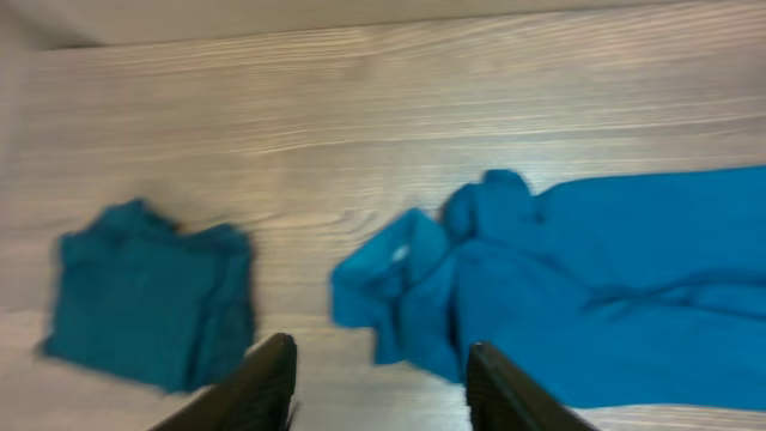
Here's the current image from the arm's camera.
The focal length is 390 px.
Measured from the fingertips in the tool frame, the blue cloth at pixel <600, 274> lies 9.3 inches right, 6.7 inches down and 11.1 inches forward.
